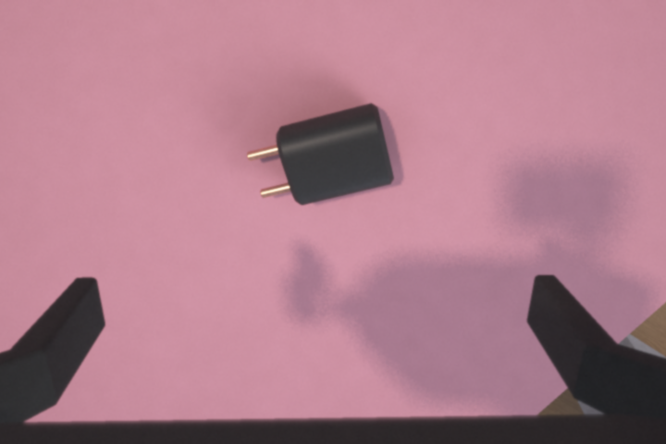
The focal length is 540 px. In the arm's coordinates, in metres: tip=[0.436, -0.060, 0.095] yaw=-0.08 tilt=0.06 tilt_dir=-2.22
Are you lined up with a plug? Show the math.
Plug: at (330, 155)
Where the gripper would land: (326, 157)
Offset right in the picture ≈ 0.002 m
Offset up in the picture ≈ 0.000 m
Picture right, in the arm's axes = (cos(yaw), sin(yaw)) = (cos(-0.08), sin(-0.08)) = (0.997, -0.080)
Picture up, in the arm's axes = (-sin(yaw), cos(yaw)) = (0.080, 0.997)
Move = offset right × picture right + offset up × picture up = 0.002 × (0.997, -0.080) + 0.000 × (0.080, 0.997) = (0.002, 0.000) m
Target = tip + move = (0.436, -0.060) + (0.002, 0.000) = (0.438, -0.060) m
Distance to move = √(0.002² + 0.000²) = 0.002 m
Lined up (within 0.02 m)? 0.002 < 0.02, so yes
